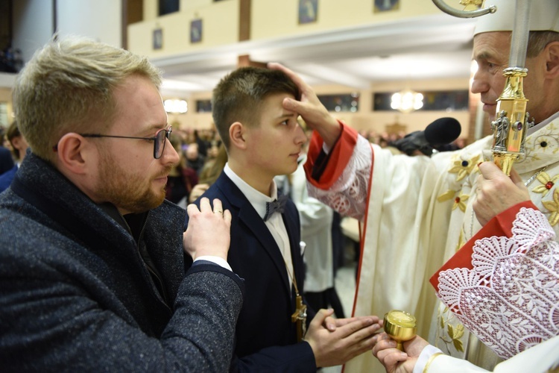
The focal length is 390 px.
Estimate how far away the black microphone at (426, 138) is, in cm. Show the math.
Edge pixels: (401, 152), (459, 122)
Actual size across the line of sight ≈ 26.1 cm
Size in pixels = √((459 - 401)² + (152 - 122)²) = 65 px
Depth = focal length · actual size / size in pixels = 390 · 26.1 / 65 = 156.6 cm
